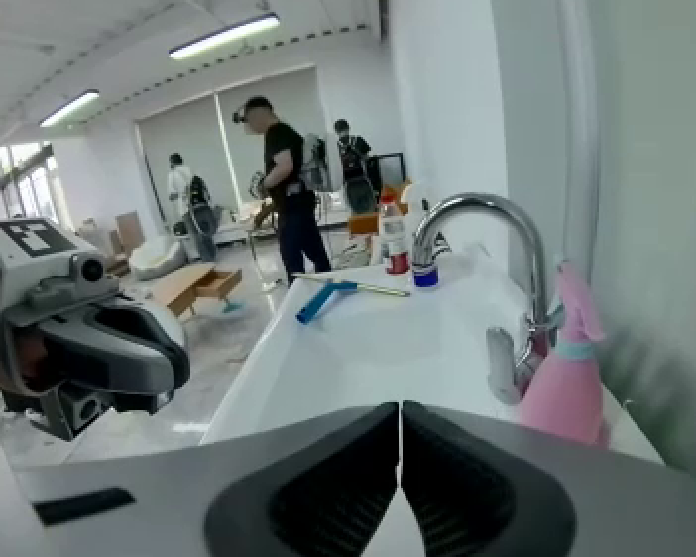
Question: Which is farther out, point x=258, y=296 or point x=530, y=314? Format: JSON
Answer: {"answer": "point x=258, y=296"}

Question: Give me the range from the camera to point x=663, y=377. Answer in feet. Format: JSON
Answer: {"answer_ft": 1.0}

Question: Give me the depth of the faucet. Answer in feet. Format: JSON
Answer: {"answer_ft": 0.9}

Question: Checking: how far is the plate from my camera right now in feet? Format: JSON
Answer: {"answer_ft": null}

